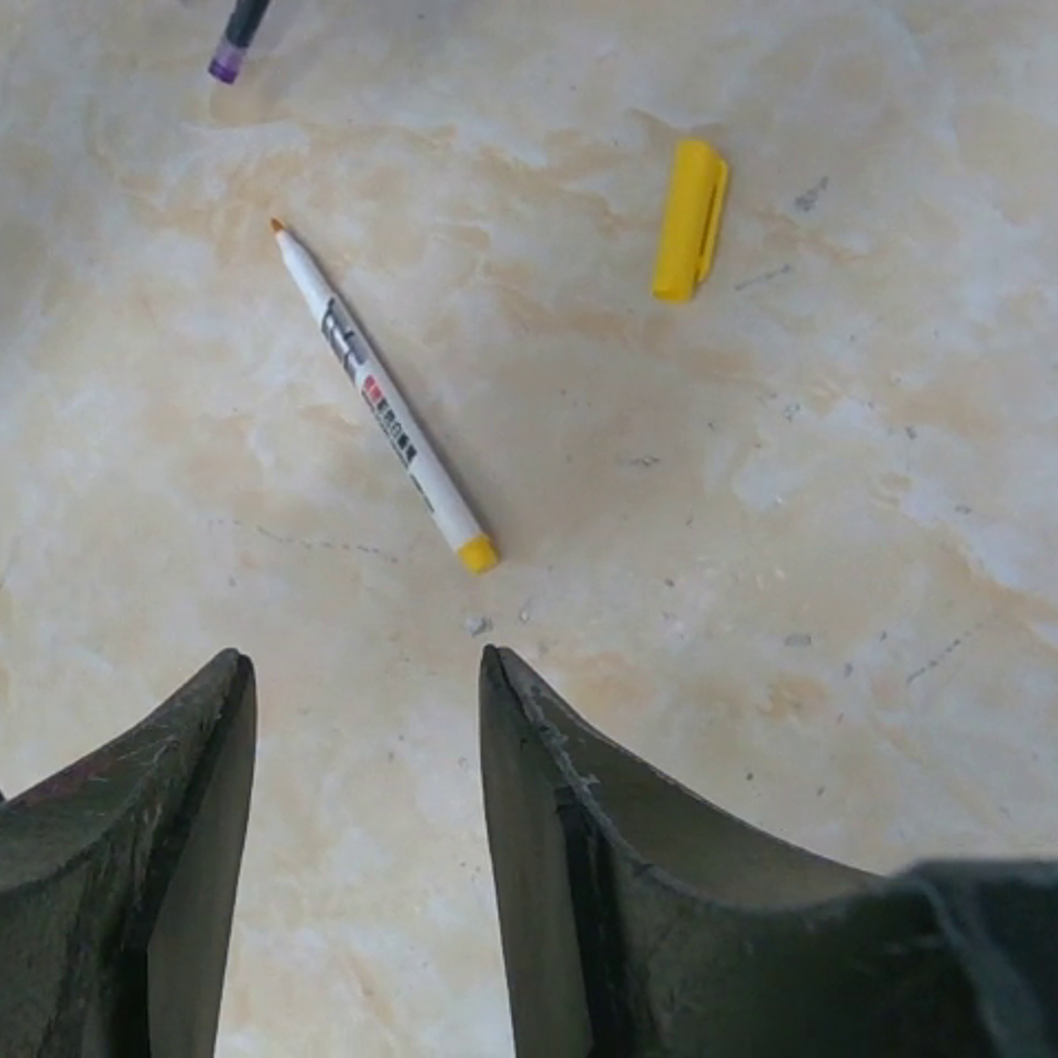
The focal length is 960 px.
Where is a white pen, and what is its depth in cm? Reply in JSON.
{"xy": [466, 538], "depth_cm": 26.7}
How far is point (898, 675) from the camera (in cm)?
23.0
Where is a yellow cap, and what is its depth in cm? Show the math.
Pixel: (699, 170)
Endpoints: (678, 300), (706, 144)
Apparent span = √((706 − 678)² + (300 − 144)²) = 158 px
Real span ≈ 4.2 cm
Distance = focal length × real span ÷ apparent span = 960 × 4.2 ÷ 158 = 25.5 cm
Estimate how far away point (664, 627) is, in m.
0.253
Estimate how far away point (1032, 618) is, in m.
0.220
